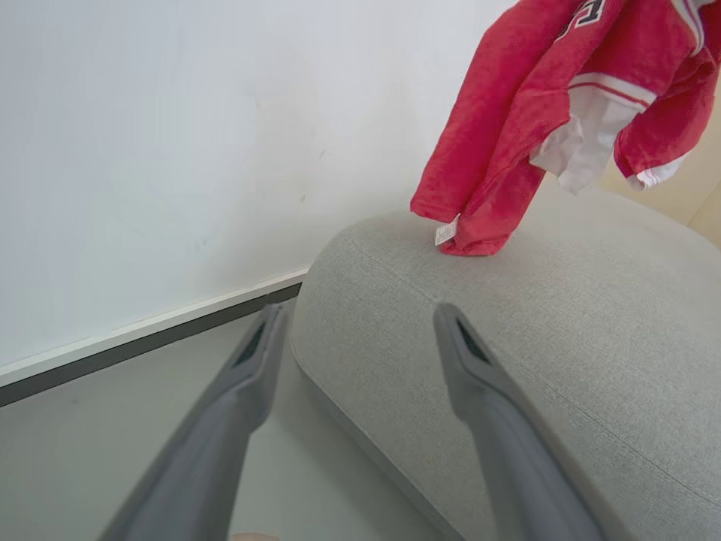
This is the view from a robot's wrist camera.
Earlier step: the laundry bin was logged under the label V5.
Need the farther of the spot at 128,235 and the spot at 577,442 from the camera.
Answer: As for the spot at 128,235 and the spot at 577,442, the farther away is the spot at 128,235.
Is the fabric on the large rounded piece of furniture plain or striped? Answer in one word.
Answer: Plain
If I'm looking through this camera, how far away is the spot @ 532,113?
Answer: From where the picture was taken, the spot @ 532,113 is about 12.9 inches away.
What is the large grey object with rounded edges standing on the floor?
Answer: A padded seat
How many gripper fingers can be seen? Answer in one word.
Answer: Two
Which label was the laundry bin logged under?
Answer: V5
